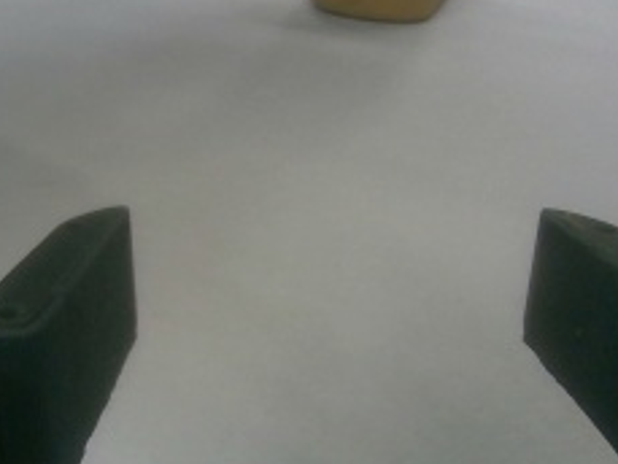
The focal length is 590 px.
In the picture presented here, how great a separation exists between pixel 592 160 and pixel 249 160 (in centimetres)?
13.4

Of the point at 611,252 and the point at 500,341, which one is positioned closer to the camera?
the point at 611,252

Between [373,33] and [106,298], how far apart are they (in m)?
0.26

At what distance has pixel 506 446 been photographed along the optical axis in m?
0.16

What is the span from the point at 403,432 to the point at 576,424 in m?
0.04

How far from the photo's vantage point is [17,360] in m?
0.06

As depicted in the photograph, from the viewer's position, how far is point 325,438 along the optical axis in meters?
0.16

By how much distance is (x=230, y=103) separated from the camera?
0.904 feet

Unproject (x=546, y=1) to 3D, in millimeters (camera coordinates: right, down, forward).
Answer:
(127, -124, 315)

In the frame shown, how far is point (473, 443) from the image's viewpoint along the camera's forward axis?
0.521ft

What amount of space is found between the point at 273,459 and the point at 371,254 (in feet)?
0.25

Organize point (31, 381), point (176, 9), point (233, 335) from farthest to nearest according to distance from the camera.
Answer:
point (176, 9) > point (233, 335) > point (31, 381)

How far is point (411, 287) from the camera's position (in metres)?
0.20

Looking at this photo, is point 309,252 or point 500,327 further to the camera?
point 309,252

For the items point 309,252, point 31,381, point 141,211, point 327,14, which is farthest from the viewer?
point 327,14

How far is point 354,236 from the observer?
21.2 centimetres

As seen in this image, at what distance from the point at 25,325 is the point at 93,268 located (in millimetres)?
16

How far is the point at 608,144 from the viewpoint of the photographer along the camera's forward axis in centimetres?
23.4

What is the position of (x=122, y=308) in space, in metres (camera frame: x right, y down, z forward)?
(-0.029, 0.012, 0.092)

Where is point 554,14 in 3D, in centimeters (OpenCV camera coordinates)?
(12.7, -11.3, 30.5)

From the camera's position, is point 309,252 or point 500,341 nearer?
point 500,341

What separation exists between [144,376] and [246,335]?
3.4 cm

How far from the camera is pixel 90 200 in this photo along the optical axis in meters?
0.24
